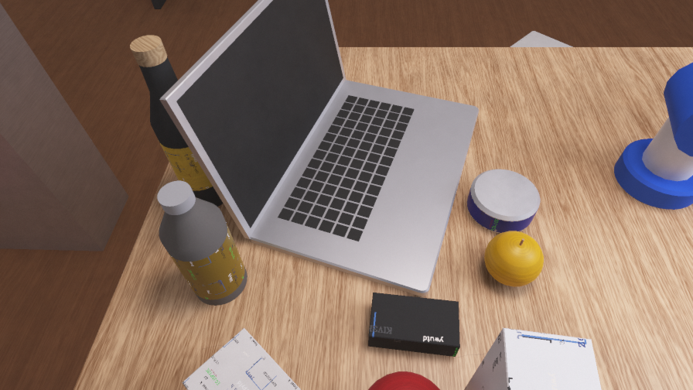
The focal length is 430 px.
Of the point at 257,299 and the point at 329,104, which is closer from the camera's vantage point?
the point at 257,299

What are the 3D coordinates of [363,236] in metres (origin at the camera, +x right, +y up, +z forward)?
(0.021, -0.051, 0.538)

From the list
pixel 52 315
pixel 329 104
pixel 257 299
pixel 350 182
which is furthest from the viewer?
pixel 52 315

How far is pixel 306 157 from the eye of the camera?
2.058 ft

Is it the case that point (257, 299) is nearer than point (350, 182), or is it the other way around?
point (257, 299)

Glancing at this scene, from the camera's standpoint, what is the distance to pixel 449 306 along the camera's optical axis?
18.02 inches

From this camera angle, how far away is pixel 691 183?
546 mm

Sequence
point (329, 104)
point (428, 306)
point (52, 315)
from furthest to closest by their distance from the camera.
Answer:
point (52, 315), point (329, 104), point (428, 306)

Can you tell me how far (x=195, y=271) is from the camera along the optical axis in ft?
1.437

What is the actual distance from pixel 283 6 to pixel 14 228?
1.577 meters

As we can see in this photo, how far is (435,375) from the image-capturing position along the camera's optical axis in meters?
0.443

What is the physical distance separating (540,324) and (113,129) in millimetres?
2187

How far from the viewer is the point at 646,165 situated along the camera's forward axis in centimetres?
56.3

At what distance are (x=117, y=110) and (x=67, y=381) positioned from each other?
4.457ft

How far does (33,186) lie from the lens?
138.1cm

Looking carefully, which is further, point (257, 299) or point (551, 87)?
point (551, 87)

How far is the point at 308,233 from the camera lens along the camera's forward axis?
54.4 cm

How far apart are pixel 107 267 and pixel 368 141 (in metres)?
1.406

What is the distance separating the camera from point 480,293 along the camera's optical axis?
1.634 feet

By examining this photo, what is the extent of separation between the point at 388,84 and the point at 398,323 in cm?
44.2

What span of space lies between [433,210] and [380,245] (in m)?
0.089

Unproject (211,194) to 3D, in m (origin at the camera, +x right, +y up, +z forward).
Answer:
(-0.177, 0.001, 0.569)

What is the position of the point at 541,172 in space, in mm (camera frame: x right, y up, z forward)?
(275, 32, 612)
